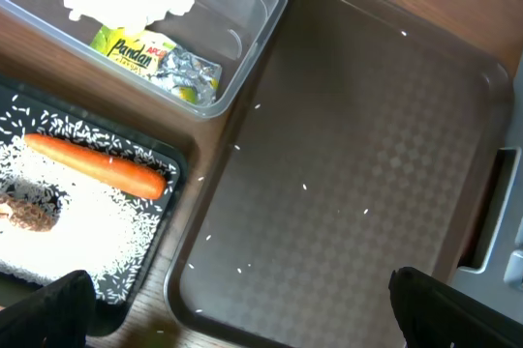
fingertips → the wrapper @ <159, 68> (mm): 269
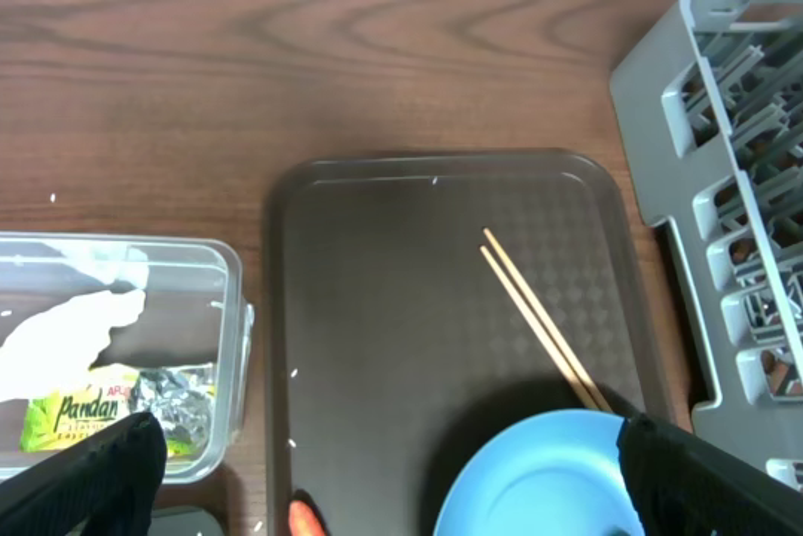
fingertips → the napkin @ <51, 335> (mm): 330
